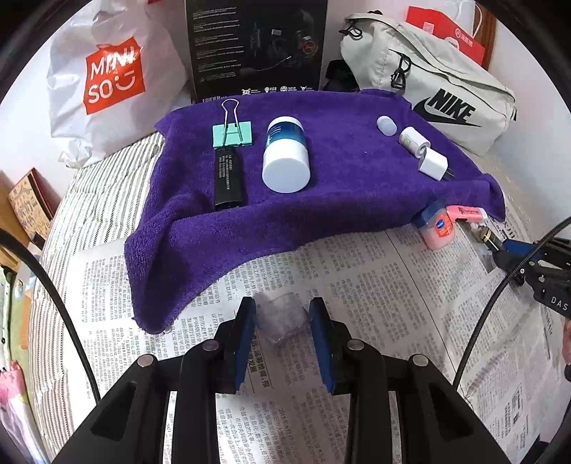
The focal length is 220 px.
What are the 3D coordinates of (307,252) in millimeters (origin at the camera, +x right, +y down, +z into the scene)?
(17, 3, 148)

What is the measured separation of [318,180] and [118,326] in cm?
19.4

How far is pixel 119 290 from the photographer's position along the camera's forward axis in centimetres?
12.4

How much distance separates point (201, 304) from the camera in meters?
0.127

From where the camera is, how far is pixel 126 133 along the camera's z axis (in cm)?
21.6

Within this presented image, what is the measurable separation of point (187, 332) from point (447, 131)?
46.0 cm

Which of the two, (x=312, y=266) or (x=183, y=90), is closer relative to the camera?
(x=312, y=266)

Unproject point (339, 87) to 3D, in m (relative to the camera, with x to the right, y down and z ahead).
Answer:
(0.110, -0.309, 0.328)

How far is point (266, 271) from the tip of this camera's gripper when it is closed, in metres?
0.024

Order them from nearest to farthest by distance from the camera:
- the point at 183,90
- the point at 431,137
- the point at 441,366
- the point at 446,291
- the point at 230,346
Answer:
the point at 230,346
the point at 441,366
the point at 446,291
the point at 431,137
the point at 183,90

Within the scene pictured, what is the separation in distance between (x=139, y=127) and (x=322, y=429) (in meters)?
0.371

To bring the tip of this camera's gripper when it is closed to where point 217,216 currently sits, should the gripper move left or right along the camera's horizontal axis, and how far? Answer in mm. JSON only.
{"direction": "left", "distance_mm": 35}

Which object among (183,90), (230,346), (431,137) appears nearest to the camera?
(230,346)

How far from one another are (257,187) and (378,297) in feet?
0.409

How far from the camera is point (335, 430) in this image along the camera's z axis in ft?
0.277

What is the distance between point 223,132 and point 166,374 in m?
0.218

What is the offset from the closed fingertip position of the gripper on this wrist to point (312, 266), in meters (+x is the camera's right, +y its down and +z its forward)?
(0.020, -0.023, 0.013)

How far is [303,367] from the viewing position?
0.107 meters

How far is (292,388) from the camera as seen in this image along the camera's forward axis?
0.101 metres

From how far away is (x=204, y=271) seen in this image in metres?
0.130

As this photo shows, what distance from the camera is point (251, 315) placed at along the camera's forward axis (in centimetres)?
10.5

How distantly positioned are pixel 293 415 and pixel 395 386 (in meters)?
0.060

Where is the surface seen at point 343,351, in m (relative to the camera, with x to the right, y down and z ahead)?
(0.023, 0.039, 0.073)

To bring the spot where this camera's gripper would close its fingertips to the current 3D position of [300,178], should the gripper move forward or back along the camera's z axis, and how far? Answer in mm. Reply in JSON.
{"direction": "forward", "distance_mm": 29}

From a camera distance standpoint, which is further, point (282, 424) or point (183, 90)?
point (183, 90)

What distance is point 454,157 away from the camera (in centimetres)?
19.6

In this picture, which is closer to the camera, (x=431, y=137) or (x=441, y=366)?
(x=441, y=366)
